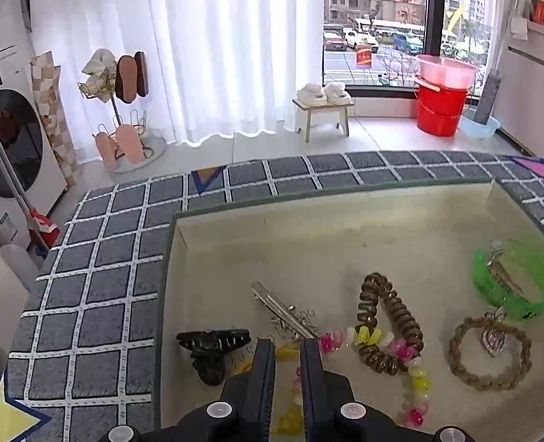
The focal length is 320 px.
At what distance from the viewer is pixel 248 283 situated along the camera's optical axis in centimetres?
21.5

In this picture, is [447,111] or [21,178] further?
[447,111]

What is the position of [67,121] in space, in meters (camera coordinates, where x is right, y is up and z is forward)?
(-1.200, 0.629, 1.547)

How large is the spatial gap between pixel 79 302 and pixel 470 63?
2.383 metres

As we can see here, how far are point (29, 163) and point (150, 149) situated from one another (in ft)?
2.310

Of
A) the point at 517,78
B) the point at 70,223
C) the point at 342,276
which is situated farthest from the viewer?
the point at 517,78

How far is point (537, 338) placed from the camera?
6.03 inches

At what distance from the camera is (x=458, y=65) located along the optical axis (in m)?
1.473

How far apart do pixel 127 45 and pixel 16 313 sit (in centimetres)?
137.9

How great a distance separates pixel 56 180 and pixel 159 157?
59.3 cm

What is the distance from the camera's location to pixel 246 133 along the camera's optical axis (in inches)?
70.61

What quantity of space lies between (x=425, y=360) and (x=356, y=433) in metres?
0.122

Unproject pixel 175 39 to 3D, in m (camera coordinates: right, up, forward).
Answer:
(-0.501, 0.954, 1.409)

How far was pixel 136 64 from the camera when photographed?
1.358 meters

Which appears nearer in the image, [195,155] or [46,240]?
[46,240]

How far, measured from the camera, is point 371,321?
6.32 inches

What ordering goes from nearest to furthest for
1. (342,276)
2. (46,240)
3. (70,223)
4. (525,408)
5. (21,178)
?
(525,408), (342,276), (70,223), (46,240), (21,178)

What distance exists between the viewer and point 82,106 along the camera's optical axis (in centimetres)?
152.6

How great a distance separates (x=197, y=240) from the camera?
24.0 centimetres

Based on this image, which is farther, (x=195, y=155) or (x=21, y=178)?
(x=195, y=155)

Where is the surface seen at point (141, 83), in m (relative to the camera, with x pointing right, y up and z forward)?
(-0.666, 0.725, 1.440)

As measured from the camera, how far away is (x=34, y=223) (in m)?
0.935

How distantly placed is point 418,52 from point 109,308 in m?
2.148
